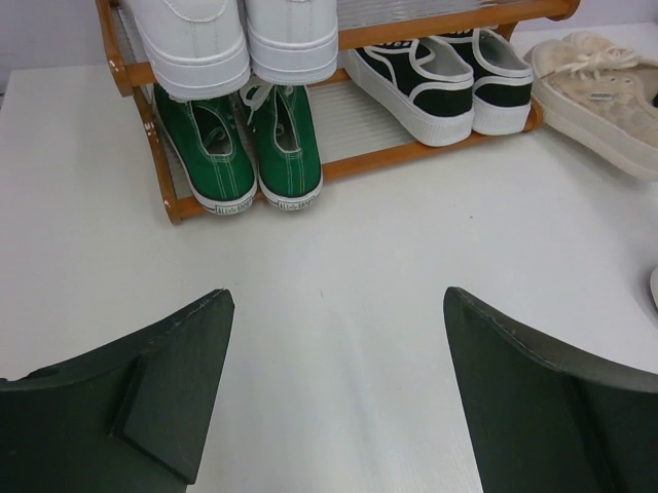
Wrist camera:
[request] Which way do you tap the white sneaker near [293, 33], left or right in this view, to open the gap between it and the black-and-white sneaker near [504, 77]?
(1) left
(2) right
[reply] (1)
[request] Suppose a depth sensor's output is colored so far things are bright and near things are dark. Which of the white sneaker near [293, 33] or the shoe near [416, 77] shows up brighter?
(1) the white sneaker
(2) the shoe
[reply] (2)
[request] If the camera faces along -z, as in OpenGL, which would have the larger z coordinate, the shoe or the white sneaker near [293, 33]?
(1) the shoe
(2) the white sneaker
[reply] (2)
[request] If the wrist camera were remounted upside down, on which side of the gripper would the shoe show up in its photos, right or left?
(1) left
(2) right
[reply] (1)
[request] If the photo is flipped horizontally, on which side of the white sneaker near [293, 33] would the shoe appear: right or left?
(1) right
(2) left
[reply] (2)
